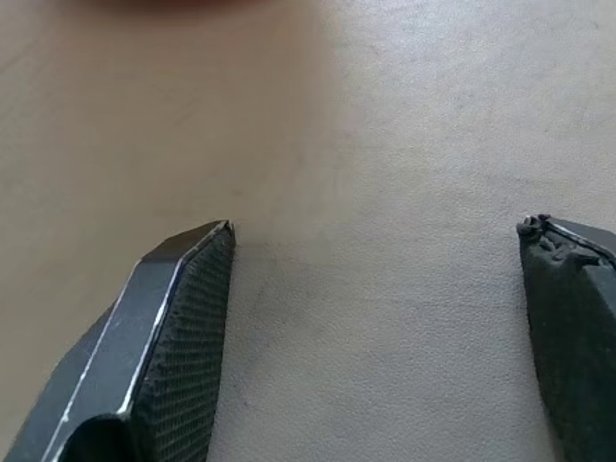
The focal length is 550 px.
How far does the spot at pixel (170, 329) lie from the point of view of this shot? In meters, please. 0.069
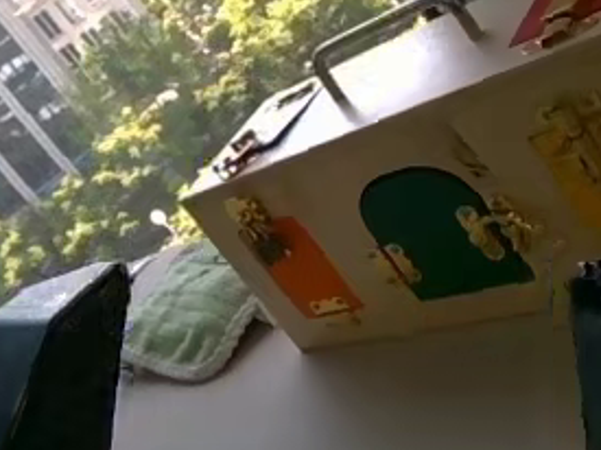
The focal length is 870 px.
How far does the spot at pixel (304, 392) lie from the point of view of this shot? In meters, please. 0.519
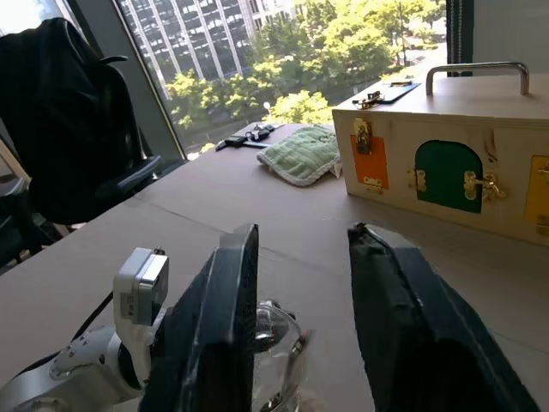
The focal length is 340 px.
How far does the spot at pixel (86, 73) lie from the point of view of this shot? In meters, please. 0.936
